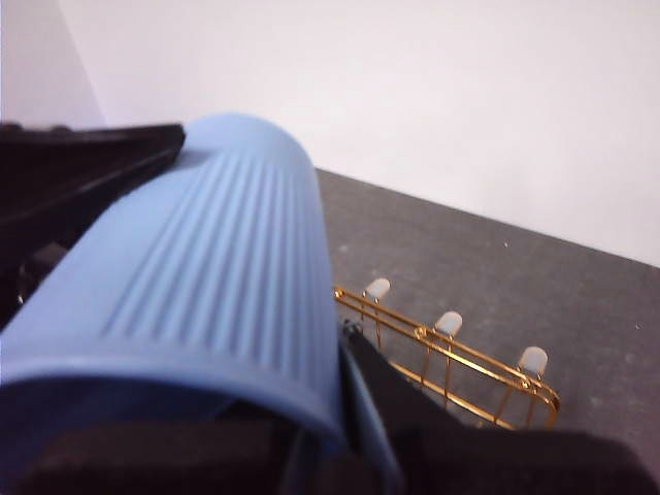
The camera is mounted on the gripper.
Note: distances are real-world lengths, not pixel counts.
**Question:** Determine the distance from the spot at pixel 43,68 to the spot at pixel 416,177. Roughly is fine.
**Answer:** 88 centimetres

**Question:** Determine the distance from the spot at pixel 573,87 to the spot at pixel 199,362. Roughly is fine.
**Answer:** 66 centimetres

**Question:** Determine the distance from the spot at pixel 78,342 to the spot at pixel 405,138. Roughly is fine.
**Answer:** 75 centimetres

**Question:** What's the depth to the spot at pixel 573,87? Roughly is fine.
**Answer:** 60 centimetres

